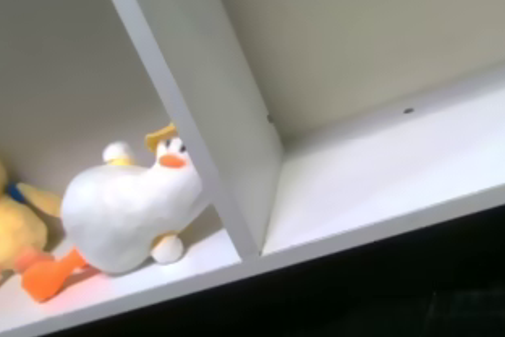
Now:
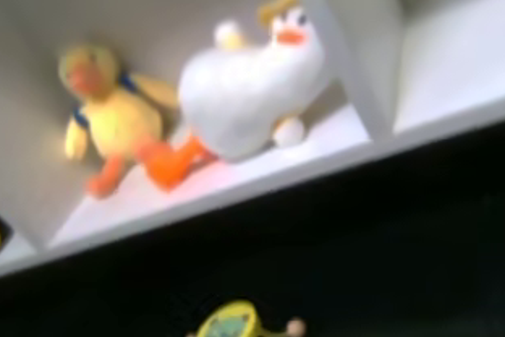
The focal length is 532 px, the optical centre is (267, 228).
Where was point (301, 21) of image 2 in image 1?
[182, 150]
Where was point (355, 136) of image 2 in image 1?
[228, 256]
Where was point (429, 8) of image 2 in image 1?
[305, 147]
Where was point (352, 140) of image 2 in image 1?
[225, 259]
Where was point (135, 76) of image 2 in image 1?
[23, 187]
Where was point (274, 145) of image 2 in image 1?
[153, 260]
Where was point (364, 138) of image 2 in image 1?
[236, 258]
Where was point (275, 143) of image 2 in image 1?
[154, 259]
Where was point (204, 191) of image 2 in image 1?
[79, 304]
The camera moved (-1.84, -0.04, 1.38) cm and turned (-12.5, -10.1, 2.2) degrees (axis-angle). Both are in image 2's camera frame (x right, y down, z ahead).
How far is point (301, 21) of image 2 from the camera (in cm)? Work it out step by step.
Match in image 1: (182, 150)
Lens distortion: small
Corrected for the turn = (182, 150) rotated by (12.5, 10.1, -2.2) degrees = (269, 29)
Parallax in x = 269 - 301 = -32 px
Pixels from centre = 269 - 267 = 2 px
Depth = (focal length · move right - pixels from centre · move ahead) / parallax = (532 · (-1.84) - 2 · 1.38) / (-32) = (-978.88 - 2.76) / (-32) = -981.64 / (-32) = 30.7 cm
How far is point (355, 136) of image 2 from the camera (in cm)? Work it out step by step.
Match in image 1: (228, 256)
Lens distortion: small
Corrected for the turn = (228, 256) rotated by (12.5, 10.1, -2.2) degrees = (321, 138)
Parallax in x = 321 - 355 = -34 px
Pixels from centre = 321 - 267 = 54 px
Depth = (focal length · move right - pixels from centre · move ahead) / parallax = (532 · (-1.84) - 54 · 1.38) / (-34) = (-978.88 - 74.52) / (-34) = -1053.4 / (-34) = 31.0 cm
